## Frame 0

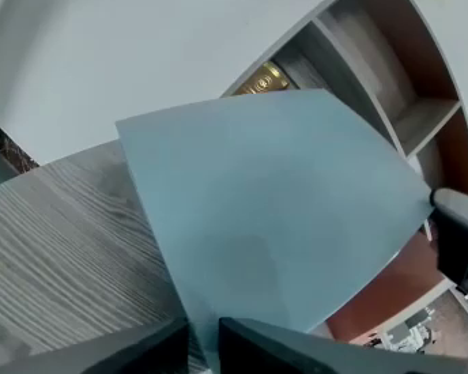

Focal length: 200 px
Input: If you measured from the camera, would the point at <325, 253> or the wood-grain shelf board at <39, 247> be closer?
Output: wood-grain shelf board at <39, 247>
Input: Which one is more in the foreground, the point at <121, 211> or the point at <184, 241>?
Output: point at <184, 241>
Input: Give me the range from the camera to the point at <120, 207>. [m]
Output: 0.168
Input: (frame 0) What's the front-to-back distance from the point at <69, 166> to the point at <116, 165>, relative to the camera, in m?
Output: 0.059
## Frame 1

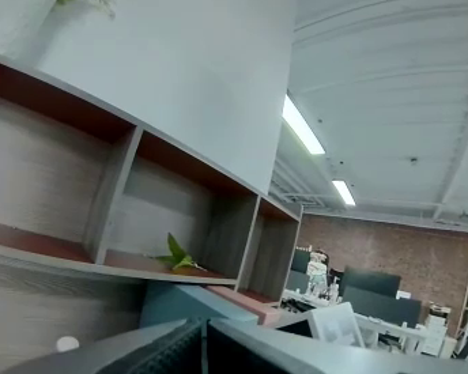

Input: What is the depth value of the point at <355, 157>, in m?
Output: 3.076
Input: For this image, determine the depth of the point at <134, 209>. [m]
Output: 0.393
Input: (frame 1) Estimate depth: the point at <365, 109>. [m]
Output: 2.164
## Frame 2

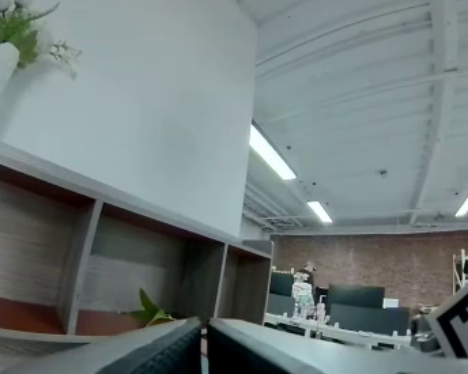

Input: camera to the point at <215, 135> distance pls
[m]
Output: 0.746
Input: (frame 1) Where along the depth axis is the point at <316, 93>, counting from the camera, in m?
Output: 2.190
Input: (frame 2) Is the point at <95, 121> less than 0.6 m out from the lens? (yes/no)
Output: Yes.
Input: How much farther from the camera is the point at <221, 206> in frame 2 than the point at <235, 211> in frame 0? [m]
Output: 0.573
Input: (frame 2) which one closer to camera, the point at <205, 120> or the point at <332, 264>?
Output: point at <205, 120>
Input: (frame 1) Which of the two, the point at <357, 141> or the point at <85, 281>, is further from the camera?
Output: point at <357, 141>
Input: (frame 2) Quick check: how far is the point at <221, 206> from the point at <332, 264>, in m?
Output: 4.776
